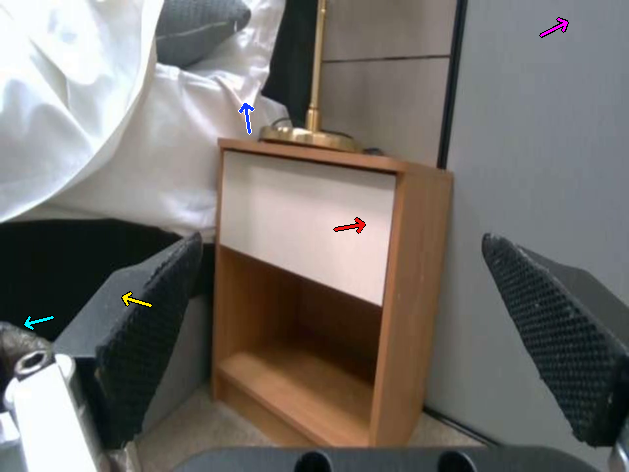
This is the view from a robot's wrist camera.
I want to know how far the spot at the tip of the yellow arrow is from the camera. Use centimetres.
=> 8.2 centimeters
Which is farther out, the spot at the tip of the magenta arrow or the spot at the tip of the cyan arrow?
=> The spot at the tip of the magenta arrow
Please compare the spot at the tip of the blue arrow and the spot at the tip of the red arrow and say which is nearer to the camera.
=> The spot at the tip of the red arrow
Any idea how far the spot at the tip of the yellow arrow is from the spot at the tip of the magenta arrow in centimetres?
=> 76.7 centimeters
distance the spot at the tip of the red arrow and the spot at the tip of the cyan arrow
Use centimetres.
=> 51.4 centimeters
